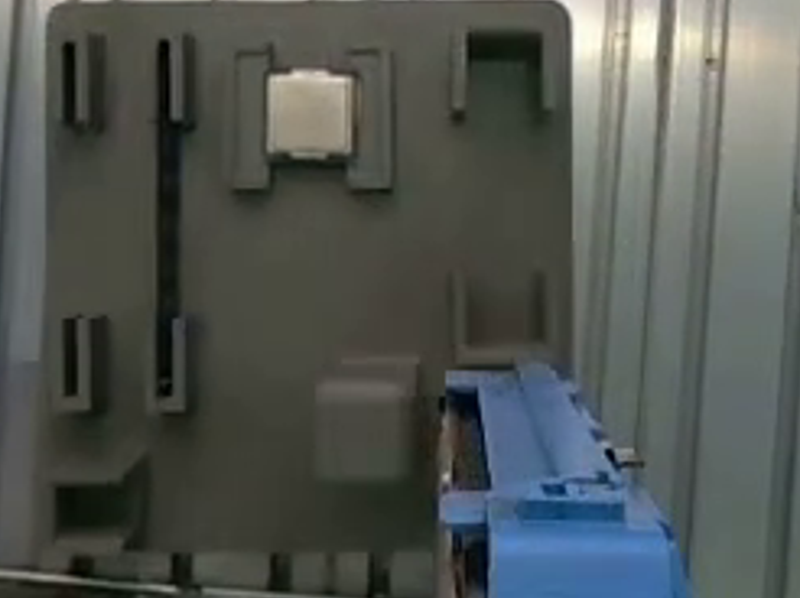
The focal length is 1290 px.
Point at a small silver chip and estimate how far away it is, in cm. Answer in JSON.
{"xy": [310, 99], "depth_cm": 49.8}
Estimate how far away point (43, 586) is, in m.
0.491
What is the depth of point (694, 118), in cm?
52.1
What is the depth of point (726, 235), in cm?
52.1
